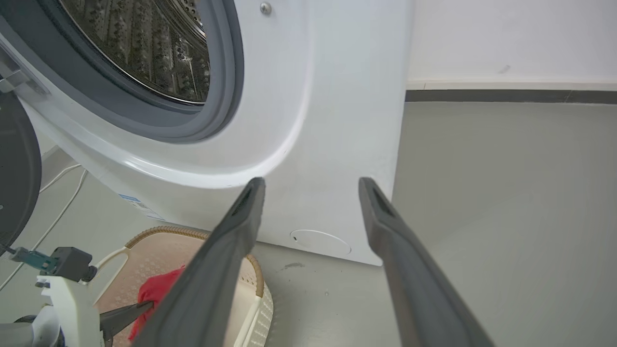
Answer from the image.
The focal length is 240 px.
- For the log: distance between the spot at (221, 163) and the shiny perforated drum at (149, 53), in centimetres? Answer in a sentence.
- A straight line from the spot at (221, 163) to the shiny perforated drum at (149, 53) would be 37 centimeters long.
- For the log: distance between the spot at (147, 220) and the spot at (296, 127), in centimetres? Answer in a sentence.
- A straight line from the spot at (147, 220) to the spot at (296, 127) would be 65 centimeters long.
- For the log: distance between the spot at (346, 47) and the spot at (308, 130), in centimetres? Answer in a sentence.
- A straight line from the spot at (346, 47) to the spot at (308, 130) would be 9 centimeters long.
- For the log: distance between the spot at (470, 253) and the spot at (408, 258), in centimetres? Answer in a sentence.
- A straight line from the spot at (470, 253) to the spot at (408, 258) would be 50 centimeters long.
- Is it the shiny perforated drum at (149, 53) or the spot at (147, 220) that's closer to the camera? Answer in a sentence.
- Looking at the shiny perforated drum at (149, 53) and the spot at (147, 220), the camera sits closer to the shiny perforated drum at (149, 53).
